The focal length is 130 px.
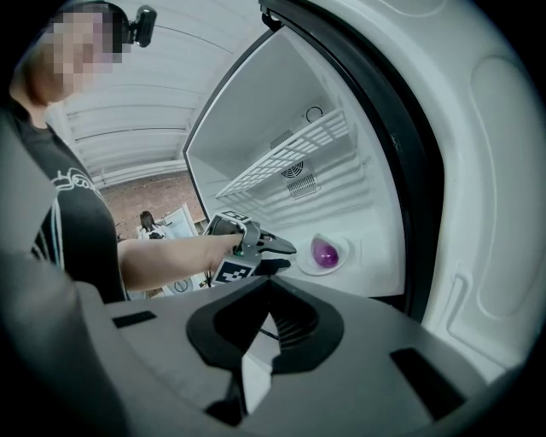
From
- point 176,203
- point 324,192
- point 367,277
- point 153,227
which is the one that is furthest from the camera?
point 176,203

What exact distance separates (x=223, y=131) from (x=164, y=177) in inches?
121.26

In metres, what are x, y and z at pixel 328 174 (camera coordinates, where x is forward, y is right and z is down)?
(0.325, 0.153, -0.111)

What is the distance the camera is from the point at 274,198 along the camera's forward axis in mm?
451

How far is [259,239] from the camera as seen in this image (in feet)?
0.89

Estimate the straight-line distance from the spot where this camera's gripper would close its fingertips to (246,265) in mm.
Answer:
82

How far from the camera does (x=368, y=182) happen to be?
0.25 meters

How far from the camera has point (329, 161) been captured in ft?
1.02

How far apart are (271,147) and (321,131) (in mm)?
239

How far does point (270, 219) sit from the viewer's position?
49.0cm

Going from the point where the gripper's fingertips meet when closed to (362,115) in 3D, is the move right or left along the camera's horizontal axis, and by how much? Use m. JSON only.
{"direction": "right", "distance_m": 0.092}

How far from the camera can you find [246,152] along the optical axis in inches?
17.15

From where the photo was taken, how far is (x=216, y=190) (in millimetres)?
369

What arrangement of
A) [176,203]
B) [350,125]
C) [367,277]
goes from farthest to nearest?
[176,203]
[367,277]
[350,125]

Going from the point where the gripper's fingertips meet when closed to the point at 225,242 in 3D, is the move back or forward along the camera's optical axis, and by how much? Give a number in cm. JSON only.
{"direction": "forward", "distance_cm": 10.5}

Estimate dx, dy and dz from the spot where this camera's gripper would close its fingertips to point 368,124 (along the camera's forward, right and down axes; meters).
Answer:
(-0.020, 0.095, -0.137)

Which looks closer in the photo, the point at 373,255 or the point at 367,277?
the point at 367,277

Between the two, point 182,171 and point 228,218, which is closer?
point 228,218

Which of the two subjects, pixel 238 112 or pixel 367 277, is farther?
pixel 238 112

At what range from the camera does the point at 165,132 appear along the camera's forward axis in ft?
5.19

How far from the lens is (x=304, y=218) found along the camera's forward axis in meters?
0.41

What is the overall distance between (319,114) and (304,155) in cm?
12.6

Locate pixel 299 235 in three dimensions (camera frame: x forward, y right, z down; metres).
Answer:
(0.435, 0.094, 0.068)

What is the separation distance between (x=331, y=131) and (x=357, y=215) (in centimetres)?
22.9

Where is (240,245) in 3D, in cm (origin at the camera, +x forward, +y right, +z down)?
(21.4, -5.6, 5.1)

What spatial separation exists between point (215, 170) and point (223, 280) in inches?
13.09

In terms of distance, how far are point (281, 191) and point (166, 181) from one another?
3108mm
